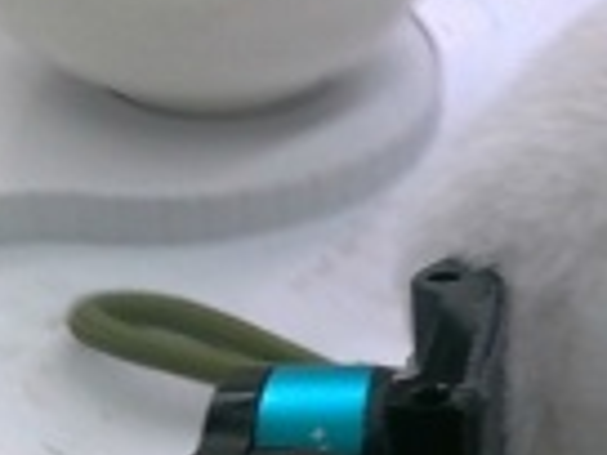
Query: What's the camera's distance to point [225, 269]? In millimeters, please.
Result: Roughly 267 millimeters.
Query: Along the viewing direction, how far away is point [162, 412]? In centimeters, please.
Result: 22.8 centimeters.
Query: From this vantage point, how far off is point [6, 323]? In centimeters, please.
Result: About 25.1 centimeters from the camera.
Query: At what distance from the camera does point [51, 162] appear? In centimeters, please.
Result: About 28.1 centimeters from the camera.
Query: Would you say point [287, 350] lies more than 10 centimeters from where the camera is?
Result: Yep
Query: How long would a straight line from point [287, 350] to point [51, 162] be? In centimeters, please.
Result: Looks like 9.0 centimeters.
